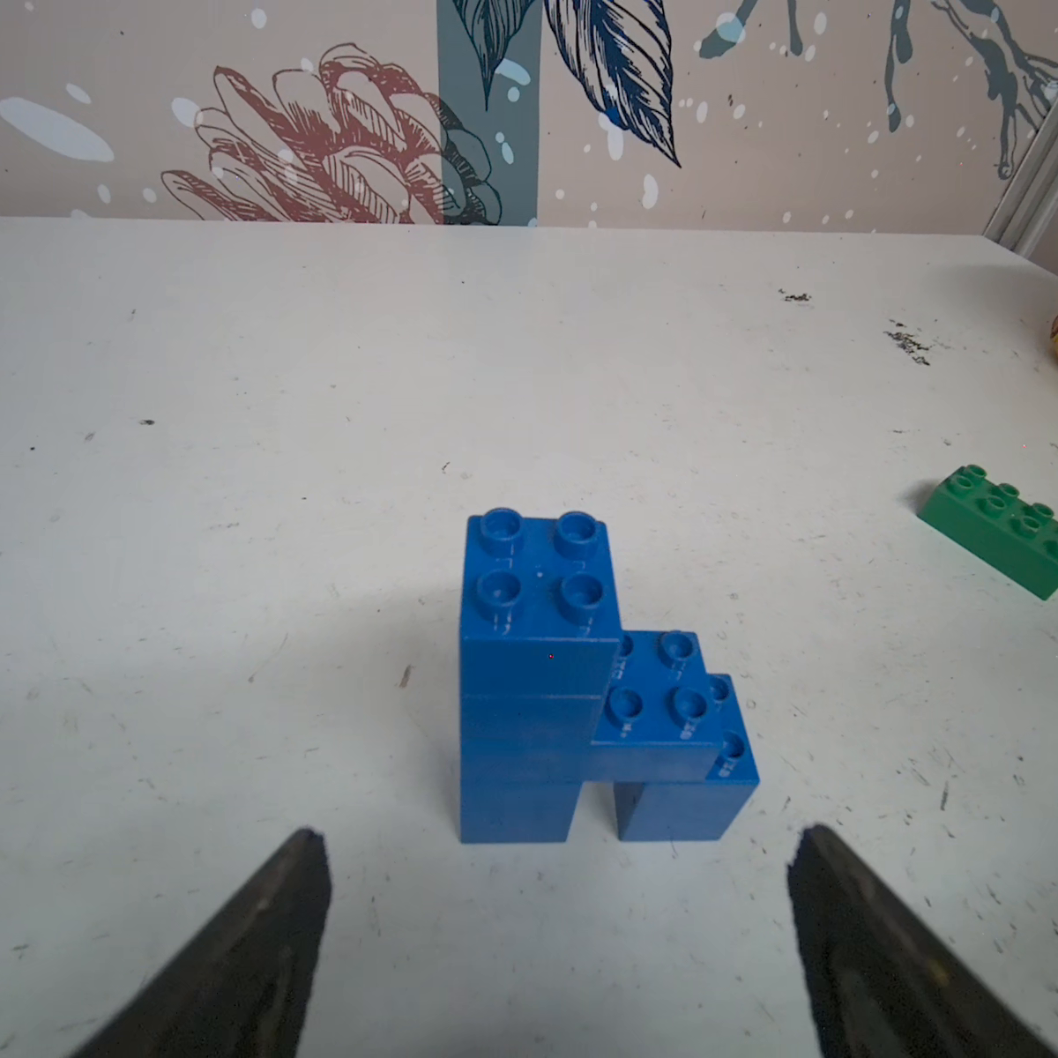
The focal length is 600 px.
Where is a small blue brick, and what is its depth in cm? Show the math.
Position in the image: (504, 809)
Opposite edges: (460, 810), (572, 814)
Size in the image = √((572 − 460)² + (814 − 810)²) = 112 px
Real size ≈ 3.1 cm
Distance = focal length × real size / size in the image = 600 × 3.1 / 112 = 16.6 cm
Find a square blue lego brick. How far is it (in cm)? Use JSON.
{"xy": [540, 604], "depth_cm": 11.8}
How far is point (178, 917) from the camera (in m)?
0.155
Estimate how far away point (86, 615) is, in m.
0.213
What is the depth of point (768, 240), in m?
0.580
